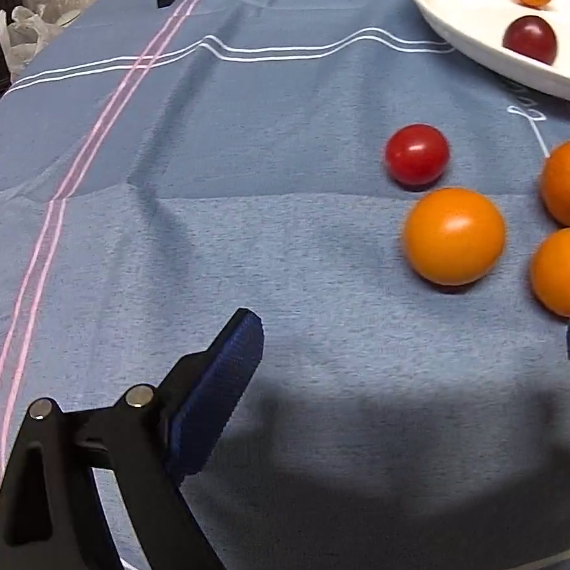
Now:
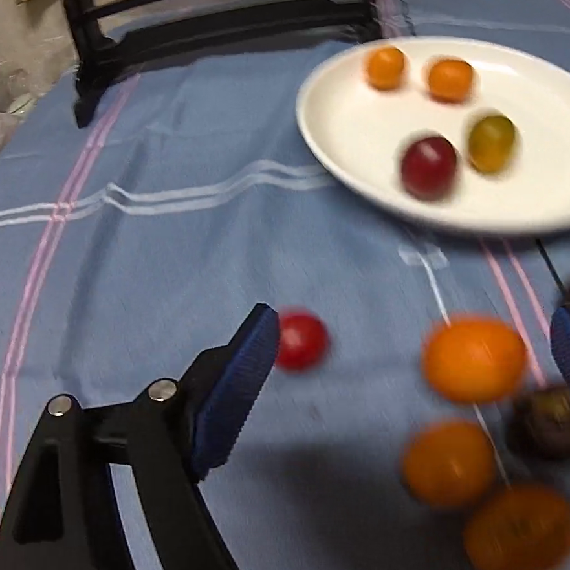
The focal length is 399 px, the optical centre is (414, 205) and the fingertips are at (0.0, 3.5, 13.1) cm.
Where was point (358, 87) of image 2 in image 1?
out of view
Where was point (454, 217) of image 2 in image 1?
[557, 75]
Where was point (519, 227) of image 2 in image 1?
out of view
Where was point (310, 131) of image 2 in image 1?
out of view
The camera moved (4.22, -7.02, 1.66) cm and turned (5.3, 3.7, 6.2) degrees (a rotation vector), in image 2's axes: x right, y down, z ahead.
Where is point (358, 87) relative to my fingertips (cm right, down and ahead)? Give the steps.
Match in image 1: out of view, so can't triangulate
Estimated depth ≈ 33.2 cm
Right of the camera ≈ -4.8 cm
Down from the camera ≈ -10.2 cm
Offset = (right, down, depth) − fingertips = (-4.8, -10.2, 33.2) − (0.0, 3.5, 13.1) = (-4.8, -13.7, 20.1) cm
Would closing now pinch that exact spot? no
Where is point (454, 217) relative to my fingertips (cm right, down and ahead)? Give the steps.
Match in image 1: (557, 75)
Lens distortion: too large to triangulate
Estimated depth ≈ 20.2 cm
Right of the camera = (x − centre x) × depth ÷ focal length = (454 − 414) × 20.2 ÷ 399 = 2.0 cm
Down from the camera = (y − centre y) × depth ÷ focal length = (217 − 205) × 20.2 ÷ 399 = 0.6 cm
Offset = (right, down, depth) − fingertips = (2.0, 0.6, 20.2) − (0.0, 3.5, 13.1) = (2.0, -2.9, 7.1) cm
Would closing now pinch that exact spot? no
